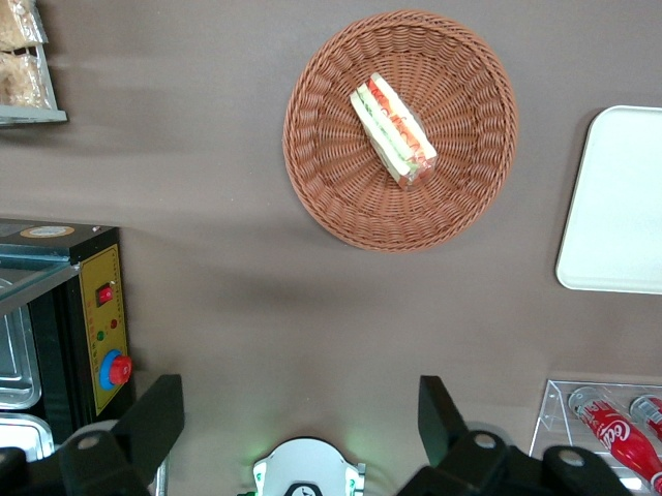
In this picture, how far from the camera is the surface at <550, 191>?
57.8 cm.

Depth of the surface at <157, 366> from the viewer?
67.1 cm.

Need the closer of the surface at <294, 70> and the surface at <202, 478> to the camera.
The surface at <294, 70>.

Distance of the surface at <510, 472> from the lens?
9.8 cm.

